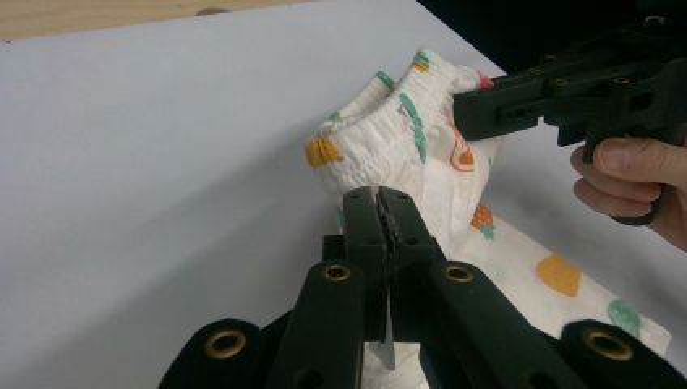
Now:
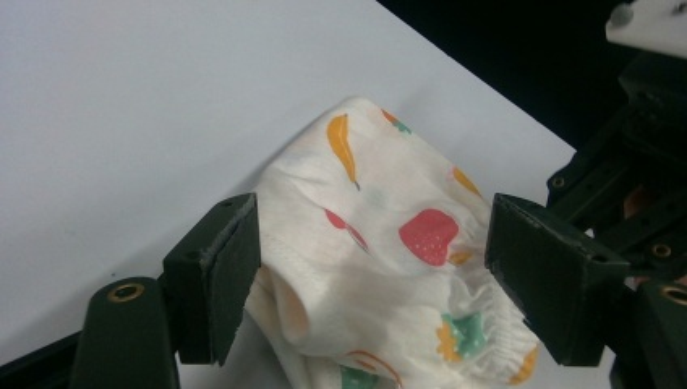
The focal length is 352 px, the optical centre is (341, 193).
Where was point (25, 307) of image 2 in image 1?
out of view
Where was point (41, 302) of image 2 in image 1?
out of view
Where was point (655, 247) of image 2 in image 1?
moved
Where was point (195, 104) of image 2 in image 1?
hidden
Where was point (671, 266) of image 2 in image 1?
moved
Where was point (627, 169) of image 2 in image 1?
moved
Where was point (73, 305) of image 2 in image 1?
out of view
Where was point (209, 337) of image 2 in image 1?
on the gripper
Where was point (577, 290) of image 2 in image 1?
on the gripper
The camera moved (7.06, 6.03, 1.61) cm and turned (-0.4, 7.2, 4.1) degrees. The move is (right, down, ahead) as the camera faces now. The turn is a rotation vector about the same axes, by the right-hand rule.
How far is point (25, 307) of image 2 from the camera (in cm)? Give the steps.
Same point in image 1: out of view, so can't triangulate
Estimated depth ≈ 10.1 cm
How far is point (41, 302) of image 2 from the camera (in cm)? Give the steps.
Same point in image 1: out of view, so can't triangulate
Estimated depth ≈ 10.4 cm
